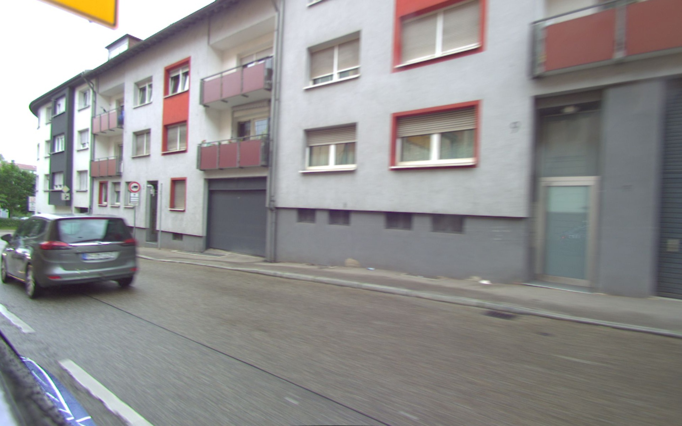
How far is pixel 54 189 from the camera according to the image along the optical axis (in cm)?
2807

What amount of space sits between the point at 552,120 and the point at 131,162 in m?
20.5

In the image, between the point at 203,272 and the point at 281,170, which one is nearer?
the point at 203,272

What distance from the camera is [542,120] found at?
836 centimetres

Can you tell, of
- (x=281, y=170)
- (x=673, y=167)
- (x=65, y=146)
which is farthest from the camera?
(x=65, y=146)

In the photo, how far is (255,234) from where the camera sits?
45.8 feet

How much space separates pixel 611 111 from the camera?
22.6ft

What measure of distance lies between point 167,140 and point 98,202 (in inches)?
349

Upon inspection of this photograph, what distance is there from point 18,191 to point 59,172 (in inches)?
1611

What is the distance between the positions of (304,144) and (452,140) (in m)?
5.04

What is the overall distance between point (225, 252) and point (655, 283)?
44.8ft

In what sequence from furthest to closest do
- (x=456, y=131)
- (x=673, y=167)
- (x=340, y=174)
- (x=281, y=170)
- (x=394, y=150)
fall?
(x=281, y=170) → (x=340, y=174) → (x=394, y=150) → (x=456, y=131) → (x=673, y=167)

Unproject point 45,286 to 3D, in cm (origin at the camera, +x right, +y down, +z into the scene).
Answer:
(-492, 123, 603)

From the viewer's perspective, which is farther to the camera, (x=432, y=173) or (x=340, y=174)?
(x=340, y=174)

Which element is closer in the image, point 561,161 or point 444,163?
point 561,161

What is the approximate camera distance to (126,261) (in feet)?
22.0

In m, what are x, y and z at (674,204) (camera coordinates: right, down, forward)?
(6.10, -0.13, 6.39)

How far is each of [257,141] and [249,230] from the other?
348cm

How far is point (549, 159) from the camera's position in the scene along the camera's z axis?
8241 mm

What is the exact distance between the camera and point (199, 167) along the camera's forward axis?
15.4m

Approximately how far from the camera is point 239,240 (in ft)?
47.6

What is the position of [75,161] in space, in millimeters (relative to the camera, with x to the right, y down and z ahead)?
(-18970, -3569, 25824)

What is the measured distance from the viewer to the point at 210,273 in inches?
435
